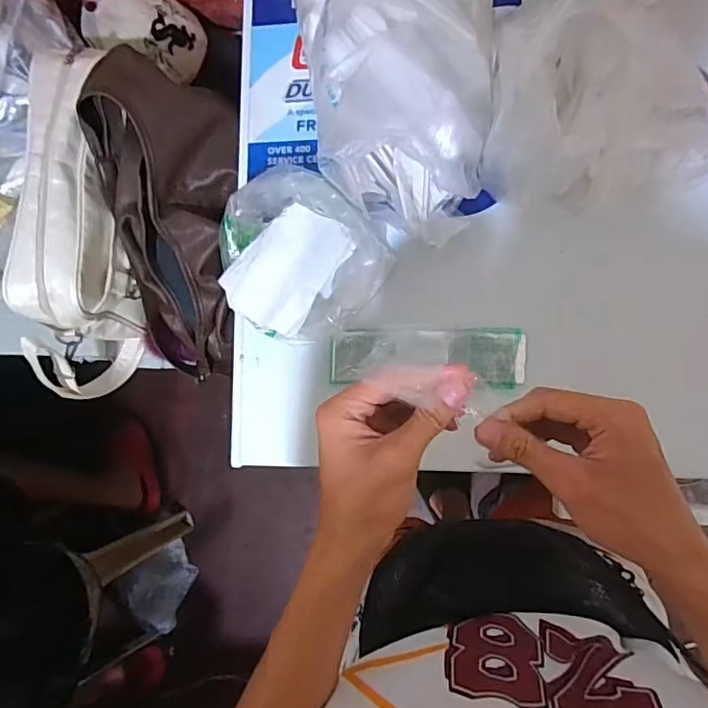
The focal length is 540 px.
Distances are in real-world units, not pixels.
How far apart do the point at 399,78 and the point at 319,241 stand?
166 millimetres

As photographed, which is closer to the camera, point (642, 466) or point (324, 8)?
point (642, 466)

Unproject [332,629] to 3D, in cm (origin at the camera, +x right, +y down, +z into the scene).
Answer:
(-1.3, 16.9, 33.1)

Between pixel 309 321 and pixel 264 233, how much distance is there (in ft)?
0.350

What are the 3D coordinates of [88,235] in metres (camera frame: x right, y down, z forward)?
(-0.292, -0.131, 0.594)

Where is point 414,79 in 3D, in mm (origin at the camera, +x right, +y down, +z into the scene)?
(55, -250, 490)

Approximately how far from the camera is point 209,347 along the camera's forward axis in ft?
2.329

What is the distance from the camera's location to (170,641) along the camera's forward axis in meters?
1.388

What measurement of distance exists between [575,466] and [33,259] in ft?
1.873

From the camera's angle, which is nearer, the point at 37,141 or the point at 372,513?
the point at 372,513

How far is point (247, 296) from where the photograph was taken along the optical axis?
21.53 inches

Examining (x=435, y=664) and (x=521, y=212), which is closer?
(x=435, y=664)

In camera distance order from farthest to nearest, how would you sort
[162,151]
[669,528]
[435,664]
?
[162,151] → [435,664] → [669,528]

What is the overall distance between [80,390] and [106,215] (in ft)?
0.752

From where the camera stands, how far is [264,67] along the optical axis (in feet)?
2.023

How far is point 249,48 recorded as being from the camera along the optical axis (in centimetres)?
62.4

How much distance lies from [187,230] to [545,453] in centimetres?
47.1

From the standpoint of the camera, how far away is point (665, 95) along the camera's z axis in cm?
49.0

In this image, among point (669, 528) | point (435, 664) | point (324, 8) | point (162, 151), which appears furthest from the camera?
point (162, 151)

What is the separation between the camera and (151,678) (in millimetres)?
1299

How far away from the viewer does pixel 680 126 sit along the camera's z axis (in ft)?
1.663

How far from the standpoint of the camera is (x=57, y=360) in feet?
2.093

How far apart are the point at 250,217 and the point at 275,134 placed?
108 millimetres
